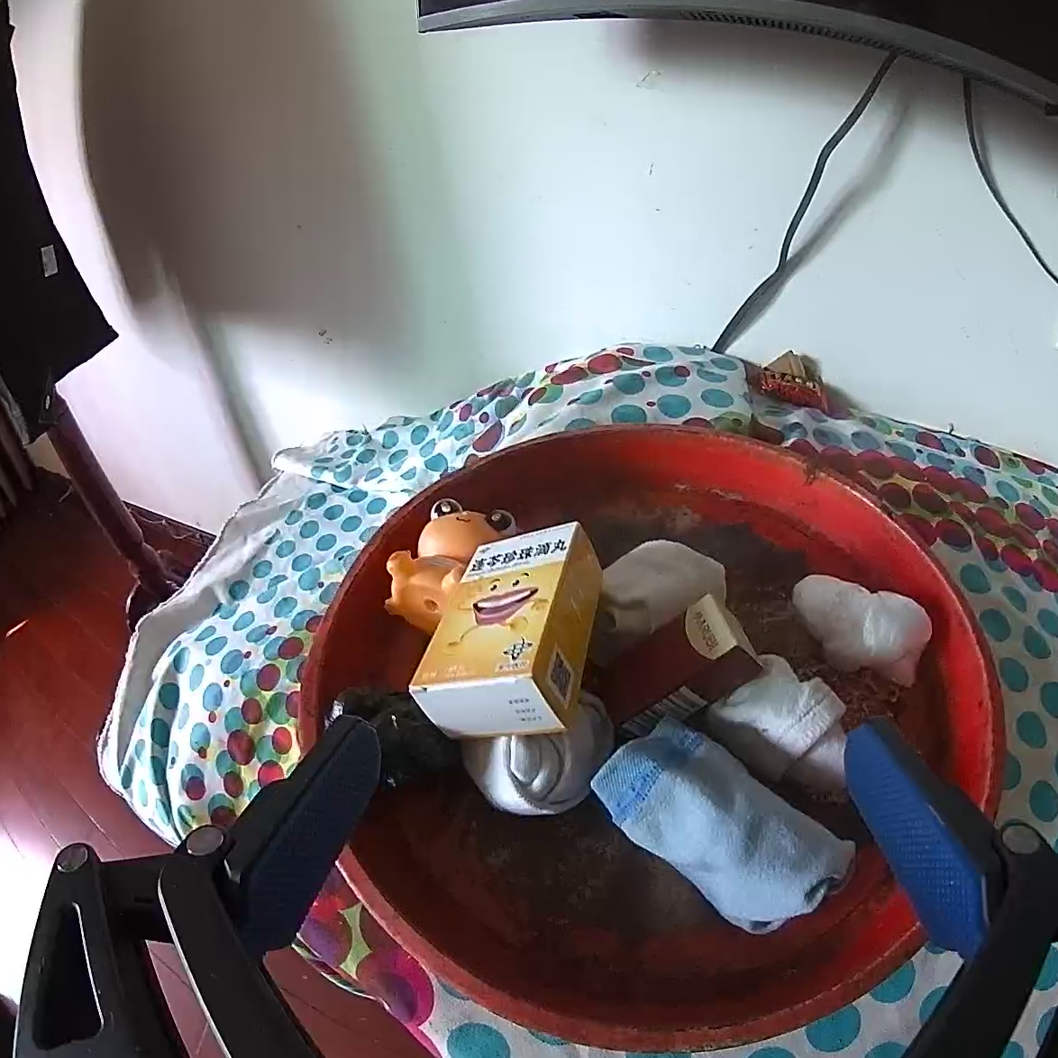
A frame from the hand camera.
**Question:** How far are the orange frog toy @ column 456, row 533 and the yellow medicine box @ column 501, row 667 from each other? Reply in plain English.
**Answer:** 11.1 centimetres or so.

**Question:** Am I right that the yellow medicine box is wider than 10 centimetres?
**Answer:** nope

**Question:** Between the yellow medicine box and the orange frog toy, which is further from where the shot was taken? Reply in plain English.
**Answer:** The orange frog toy is the farther one.

